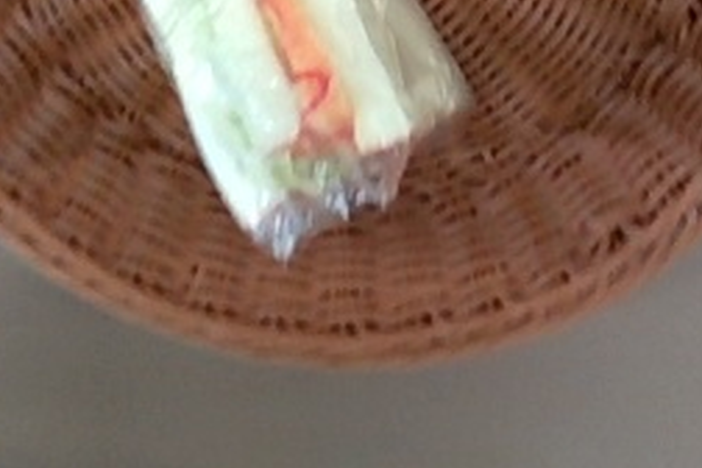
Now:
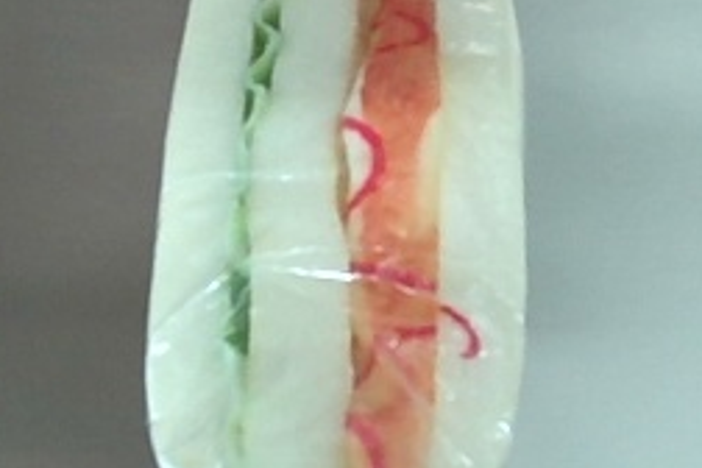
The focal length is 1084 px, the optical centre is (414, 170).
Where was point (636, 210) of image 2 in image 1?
out of view
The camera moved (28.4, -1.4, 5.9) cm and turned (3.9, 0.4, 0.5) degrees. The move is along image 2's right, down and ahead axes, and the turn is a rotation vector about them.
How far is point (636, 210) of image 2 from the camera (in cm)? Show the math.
Match in image 1: out of view, so can't triangulate
Depth by eye ≈ 30.6 cm
